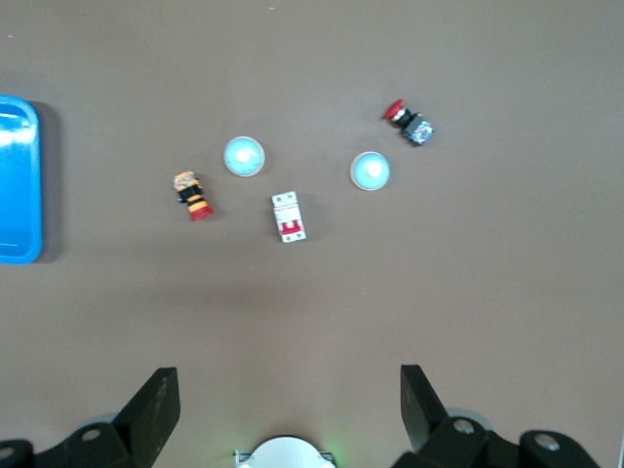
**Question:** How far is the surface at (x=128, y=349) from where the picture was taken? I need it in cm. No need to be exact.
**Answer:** 67 centimetres

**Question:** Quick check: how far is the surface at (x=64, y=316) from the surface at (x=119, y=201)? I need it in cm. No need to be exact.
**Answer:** 23 centimetres

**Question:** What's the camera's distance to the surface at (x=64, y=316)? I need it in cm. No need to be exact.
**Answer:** 66 centimetres

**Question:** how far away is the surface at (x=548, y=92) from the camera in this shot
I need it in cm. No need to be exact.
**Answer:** 63 centimetres

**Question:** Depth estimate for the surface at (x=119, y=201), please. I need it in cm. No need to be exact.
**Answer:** 63 centimetres

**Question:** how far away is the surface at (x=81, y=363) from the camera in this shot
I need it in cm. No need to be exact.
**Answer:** 67 centimetres

